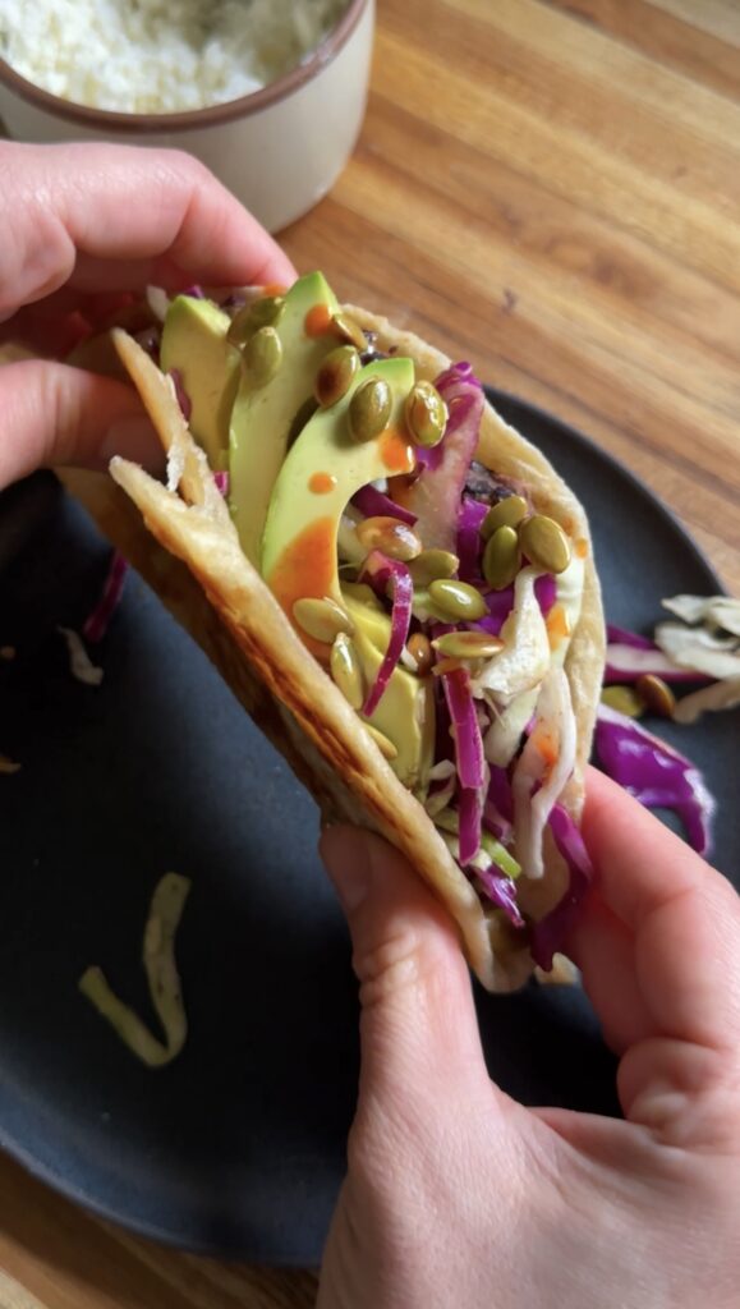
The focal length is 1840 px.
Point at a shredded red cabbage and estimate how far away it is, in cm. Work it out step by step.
Location: (399, 618)
Edge pixels: (371, 716), (393, 559)
Size in the image = √((393 - 371)² + (716 - 559)²) = 159 px
Physical size ≈ 2.7 cm
Depth = focal length · physical size / size in the image = 1840 · 2.7 / 159 = 31.2 cm
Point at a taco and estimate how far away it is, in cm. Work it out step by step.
Location: (381, 593)
Edge pixels: (198, 294), (565, 913)
Size in the image = √((565 - 198)² + (913 - 294)²) = 720 px
Physical size ≈ 12.4 cm
Depth = focal length · physical size / size in the image = 1840 · 12.4 / 720 = 31.7 cm
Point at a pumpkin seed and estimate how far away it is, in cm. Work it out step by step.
Location: (348, 670)
Edge pixels: (338, 633), (357, 708)
Size in the image = √((357 - 338)² + (708 - 633)²) = 77 px
Physical size ≈ 1.3 cm
Depth = focal length · physical size / size in the image = 1840 · 1.3 / 77 = 31.1 cm
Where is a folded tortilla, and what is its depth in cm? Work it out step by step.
Location: (297, 676)
Edge pixels: (118, 331), (547, 908)
Size in the image = √((547 - 118)² + (908 - 331)²) = 719 px
Physical size ≈ 12.5 cm
Depth = focal length · physical size / size in the image = 1840 · 12.5 / 719 = 32.0 cm
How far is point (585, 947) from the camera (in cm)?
34.7
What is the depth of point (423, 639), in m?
0.315
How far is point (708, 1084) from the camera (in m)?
0.301
